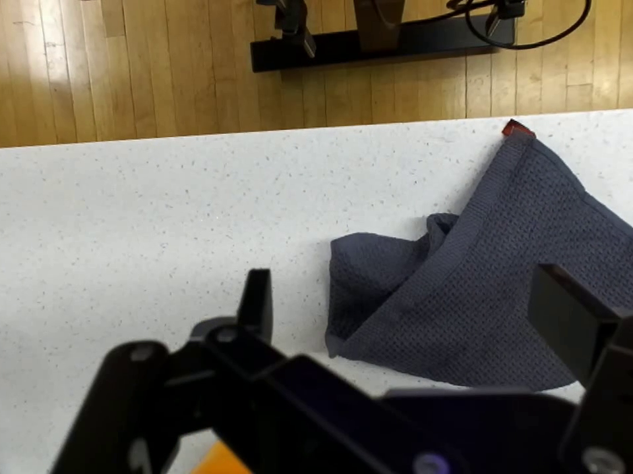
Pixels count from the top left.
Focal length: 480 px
What margin of depth does the point at (x=95, y=272) have over the point at (x=519, y=190)? A rough figure will do.
=> 7 cm
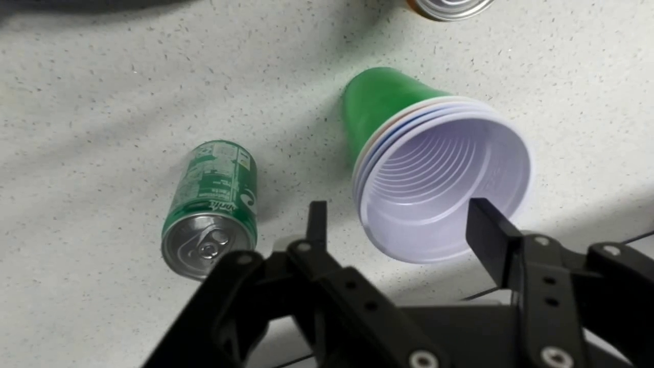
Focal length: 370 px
What margin of depth does the point at (x=580, y=229) have over the point at (x=244, y=213)? A rough figure will do.
=> 19 cm
